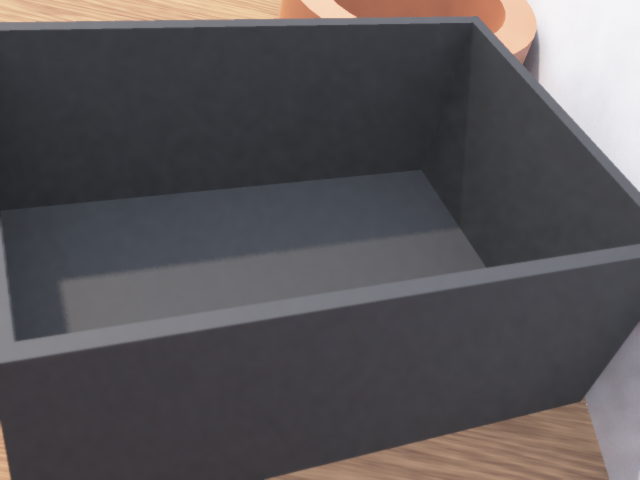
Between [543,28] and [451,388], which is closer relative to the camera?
[451,388]

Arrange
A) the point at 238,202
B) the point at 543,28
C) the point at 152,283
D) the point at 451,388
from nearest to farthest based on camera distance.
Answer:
1. the point at 451,388
2. the point at 152,283
3. the point at 238,202
4. the point at 543,28

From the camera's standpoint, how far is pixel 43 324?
0.21m

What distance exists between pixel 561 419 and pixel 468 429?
0.100ft

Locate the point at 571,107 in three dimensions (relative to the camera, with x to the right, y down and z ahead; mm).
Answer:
(88, -46, 271)

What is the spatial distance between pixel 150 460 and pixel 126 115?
4.30 inches

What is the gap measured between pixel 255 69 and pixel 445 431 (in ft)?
0.40

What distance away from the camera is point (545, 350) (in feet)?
0.66

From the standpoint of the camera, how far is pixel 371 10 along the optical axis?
1.156ft

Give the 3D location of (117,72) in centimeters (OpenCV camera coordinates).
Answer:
(-5.8, -4.8, 22.3)

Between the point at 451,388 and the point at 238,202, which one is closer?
the point at 451,388

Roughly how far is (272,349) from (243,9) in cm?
25.2

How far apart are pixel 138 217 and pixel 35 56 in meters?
0.06

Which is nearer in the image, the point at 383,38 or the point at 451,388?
the point at 451,388

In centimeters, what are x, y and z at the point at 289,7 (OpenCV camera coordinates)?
(-1.2, -8.8, 29.4)

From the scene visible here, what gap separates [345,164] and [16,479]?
16.3 cm

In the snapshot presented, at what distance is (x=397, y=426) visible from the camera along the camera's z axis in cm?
20.3

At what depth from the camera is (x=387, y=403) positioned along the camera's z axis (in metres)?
0.19

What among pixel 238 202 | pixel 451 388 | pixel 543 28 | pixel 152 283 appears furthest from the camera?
pixel 543 28

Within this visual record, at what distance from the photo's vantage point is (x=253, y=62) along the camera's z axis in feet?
0.78

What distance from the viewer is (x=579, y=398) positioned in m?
0.23

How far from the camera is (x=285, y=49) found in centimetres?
23.7

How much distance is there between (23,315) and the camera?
0.709ft
